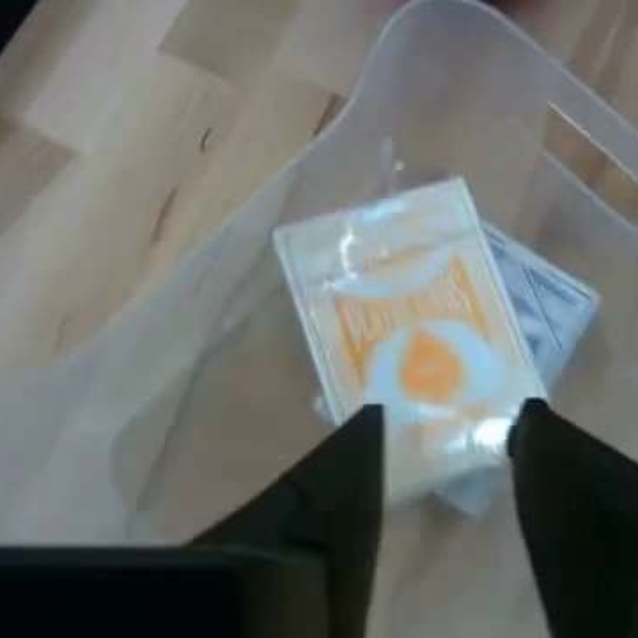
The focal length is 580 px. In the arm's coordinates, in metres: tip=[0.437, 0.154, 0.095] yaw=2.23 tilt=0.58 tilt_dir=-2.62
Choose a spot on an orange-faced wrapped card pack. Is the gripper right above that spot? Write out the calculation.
Orange-faced wrapped card pack: pixel (410, 337)
Spot straight below the gripper: (413, 435)
Offset right in the image ≈ 0.000 m
Offset up in the image ≈ 0.029 m
Image right, in the arm's axes = (cos(yaw), sin(yaw)) = (cos(2.23), sin(2.23)) = (-0.612, 0.790)
Image up, in the arm's axes = (-sin(yaw), cos(yaw)) = (-0.790, -0.612)
Move = offset right × image right + offset up × image up = 0.000 × (-0.612, 0.790) + 0.029 × (-0.790, -0.612) = (-0.023, -0.018) m
New position = tip + move = (0.437, 0.154) + (-0.023, -0.018) = (0.414, 0.136) m
Length of the move = √((-0.023)² + (-0.018)²) = 0.029 m
Lined up (within 0.02 m)? 0.029 ≥ 0.02, so no
